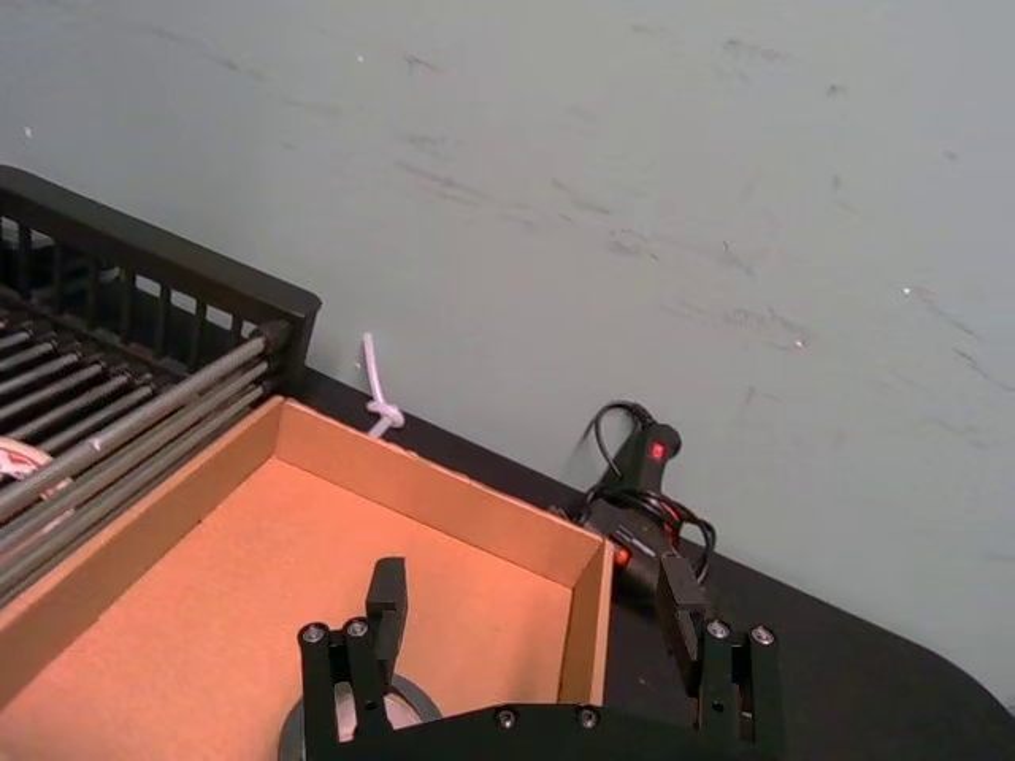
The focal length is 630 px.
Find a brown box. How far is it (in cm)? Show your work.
Pixel: (153, 649)
Edge pixels: (43, 579), (609, 579)
Apparent span = 609 − 43 = 566 px
Real span ≈ 22.9 cm
Distance = focal length × real span / apparent span = 630 × 22.9 / 566 = 25.5 cm
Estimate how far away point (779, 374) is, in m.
0.385
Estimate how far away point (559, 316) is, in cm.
40.1
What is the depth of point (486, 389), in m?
0.432
